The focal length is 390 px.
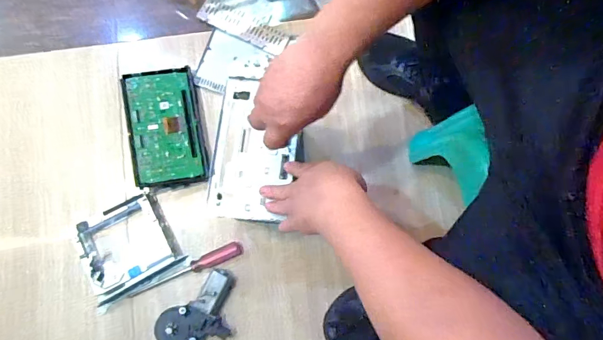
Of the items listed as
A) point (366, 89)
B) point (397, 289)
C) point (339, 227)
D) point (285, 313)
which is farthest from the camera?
point (366, 89)

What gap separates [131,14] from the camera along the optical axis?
2.472 ft

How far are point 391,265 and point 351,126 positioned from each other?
44.8 cm

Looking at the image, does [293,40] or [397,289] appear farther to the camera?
[293,40]

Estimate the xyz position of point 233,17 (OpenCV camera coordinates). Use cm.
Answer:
(-13.1, -29.2, 74.8)

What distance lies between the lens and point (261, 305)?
2.164 feet

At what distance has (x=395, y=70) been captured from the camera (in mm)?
669

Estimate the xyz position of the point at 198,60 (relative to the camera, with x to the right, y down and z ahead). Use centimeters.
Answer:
(-19.4, -20.5, 73.3)

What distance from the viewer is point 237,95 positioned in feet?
1.852

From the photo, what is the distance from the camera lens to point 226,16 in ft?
2.456

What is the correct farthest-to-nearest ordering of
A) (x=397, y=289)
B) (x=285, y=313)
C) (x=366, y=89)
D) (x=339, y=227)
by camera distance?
(x=366, y=89) > (x=285, y=313) > (x=339, y=227) > (x=397, y=289)

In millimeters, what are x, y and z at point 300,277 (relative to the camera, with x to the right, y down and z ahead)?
(-2, 185, 674)

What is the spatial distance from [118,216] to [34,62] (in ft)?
1.127

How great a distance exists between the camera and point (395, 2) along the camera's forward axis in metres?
0.329

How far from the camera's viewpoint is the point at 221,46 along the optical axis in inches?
29.34

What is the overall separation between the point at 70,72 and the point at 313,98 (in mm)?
588

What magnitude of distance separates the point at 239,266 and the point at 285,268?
79 millimetres

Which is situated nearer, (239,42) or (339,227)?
(339,227)

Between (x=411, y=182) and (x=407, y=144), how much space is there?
0.071 m

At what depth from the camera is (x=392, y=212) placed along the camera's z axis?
682 mm

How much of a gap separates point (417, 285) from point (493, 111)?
0.232m

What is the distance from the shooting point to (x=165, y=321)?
65.1cm

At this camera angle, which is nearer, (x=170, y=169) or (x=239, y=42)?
(x=170, y=169)
